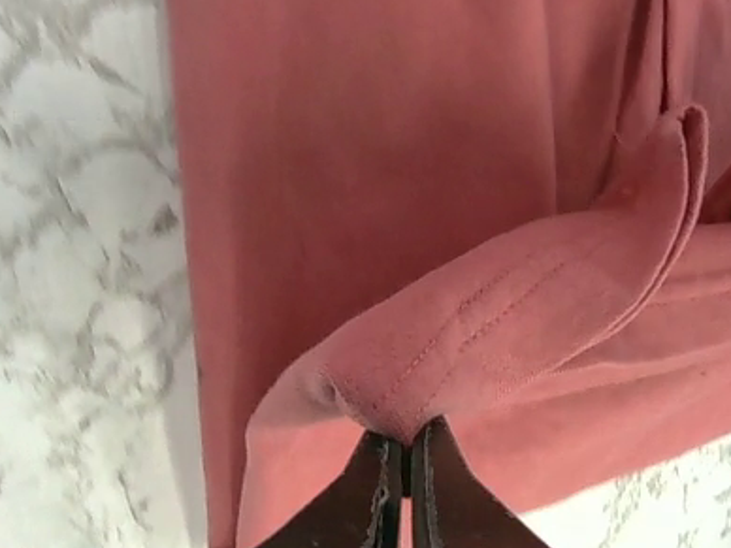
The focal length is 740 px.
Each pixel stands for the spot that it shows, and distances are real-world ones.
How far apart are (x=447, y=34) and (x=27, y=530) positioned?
0.17m

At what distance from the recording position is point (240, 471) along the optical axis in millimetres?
211

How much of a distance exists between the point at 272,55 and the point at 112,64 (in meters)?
0.04

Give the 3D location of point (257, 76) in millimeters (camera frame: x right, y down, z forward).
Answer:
(-26, -47, 183)

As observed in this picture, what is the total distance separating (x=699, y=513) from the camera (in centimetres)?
35.7

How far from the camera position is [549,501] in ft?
0.86

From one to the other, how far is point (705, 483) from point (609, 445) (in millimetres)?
138

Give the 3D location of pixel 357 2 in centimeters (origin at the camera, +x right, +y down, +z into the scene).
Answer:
(-0.2, -6.6, 18.6)

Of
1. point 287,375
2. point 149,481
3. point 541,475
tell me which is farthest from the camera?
point 541,475

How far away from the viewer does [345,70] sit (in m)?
0.19

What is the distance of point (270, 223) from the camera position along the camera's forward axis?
19.6 cm

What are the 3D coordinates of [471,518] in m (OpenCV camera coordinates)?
(0.013, 0.029, 0.086)

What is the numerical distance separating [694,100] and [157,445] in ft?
0.66

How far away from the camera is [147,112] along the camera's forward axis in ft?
0.59

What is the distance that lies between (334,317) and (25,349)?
0.08 m

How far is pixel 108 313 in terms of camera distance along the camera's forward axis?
191 millimetres

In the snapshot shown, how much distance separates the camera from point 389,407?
0.431 feet

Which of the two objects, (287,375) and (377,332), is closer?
(377,332)

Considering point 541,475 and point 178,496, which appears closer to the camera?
point 178,496

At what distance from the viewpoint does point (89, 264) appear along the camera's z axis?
0.18m

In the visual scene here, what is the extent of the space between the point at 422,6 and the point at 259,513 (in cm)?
13.9

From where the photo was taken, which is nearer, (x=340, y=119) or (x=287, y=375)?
(x=287, y=375)

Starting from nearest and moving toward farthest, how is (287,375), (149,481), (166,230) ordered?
(287,375) → (166,230) → (149,481)
